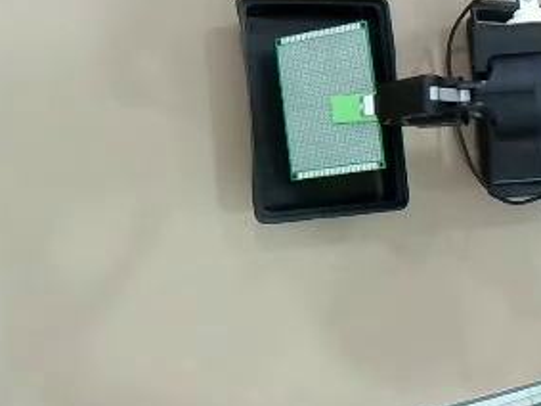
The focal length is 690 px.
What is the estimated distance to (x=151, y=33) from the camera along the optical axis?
557mm

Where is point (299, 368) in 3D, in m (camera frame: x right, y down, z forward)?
(0.025, 0.144, 0.589)

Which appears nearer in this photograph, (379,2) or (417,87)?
(417,87)

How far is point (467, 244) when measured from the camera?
2.098 ft

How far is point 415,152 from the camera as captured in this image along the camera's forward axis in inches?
24.62

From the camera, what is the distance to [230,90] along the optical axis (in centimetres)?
57.6

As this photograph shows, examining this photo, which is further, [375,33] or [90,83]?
[375,33]

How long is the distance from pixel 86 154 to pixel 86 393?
19.5cm

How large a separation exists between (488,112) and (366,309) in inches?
8.63

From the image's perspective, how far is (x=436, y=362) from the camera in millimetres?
629

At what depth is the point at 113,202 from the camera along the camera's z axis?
547 millimetres

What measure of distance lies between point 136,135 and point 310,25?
0.182 metres

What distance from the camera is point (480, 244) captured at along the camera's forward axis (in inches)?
25.35

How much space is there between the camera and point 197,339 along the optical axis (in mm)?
564

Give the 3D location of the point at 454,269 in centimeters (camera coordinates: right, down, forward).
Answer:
(17.4, 6.2, 63.5)

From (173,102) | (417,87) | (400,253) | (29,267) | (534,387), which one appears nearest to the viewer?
(417,87)

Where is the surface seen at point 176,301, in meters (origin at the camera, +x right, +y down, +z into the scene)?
(-0.077, 0.081, 0.560)

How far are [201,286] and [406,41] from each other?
29.3 cm

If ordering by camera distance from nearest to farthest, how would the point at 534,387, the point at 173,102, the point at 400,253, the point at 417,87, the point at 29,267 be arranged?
the point at 417,87, the point at 29,267, the point at 173,102, the point at 400,253, the point at 534,387

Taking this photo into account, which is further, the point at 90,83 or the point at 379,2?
the point at 379,2

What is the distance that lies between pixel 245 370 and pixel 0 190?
0.253 meters

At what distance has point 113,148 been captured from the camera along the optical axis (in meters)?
0.547

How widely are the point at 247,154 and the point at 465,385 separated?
30.8cm
